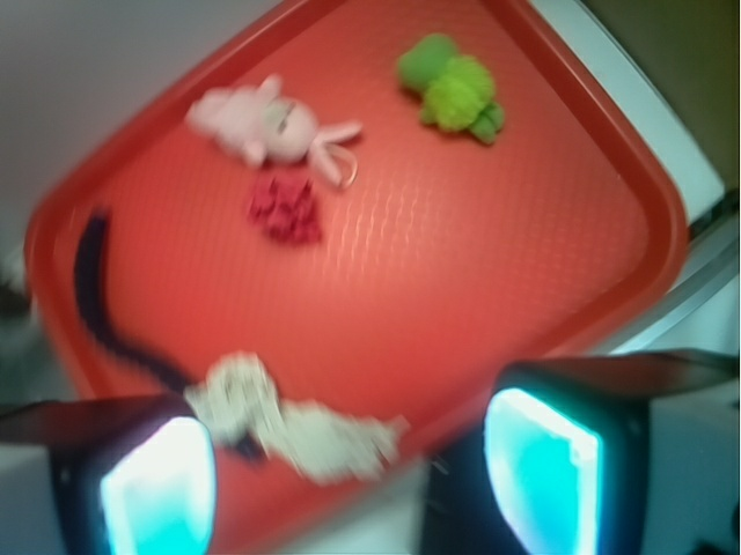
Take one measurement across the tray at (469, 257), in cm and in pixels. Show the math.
Actual size ≈ 30.9 cm
Edge pixels: (215, 54), (470, 424)
Size in pixels = √((470 − 215)² + (424 − 54)²) = 449 px
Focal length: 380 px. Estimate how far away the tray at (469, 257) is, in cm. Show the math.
Depth = focal length × actual size / size in pixels = 380 × 30.9 / 449 = 26.2 cm
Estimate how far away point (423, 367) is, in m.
0.245
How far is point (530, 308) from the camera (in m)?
0.237
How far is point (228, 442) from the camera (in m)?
0.250
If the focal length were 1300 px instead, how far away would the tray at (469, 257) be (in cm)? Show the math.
Depth = focal length × actual size / size in pixels = 1300 × 30.9 / 449 = 89.5 cm
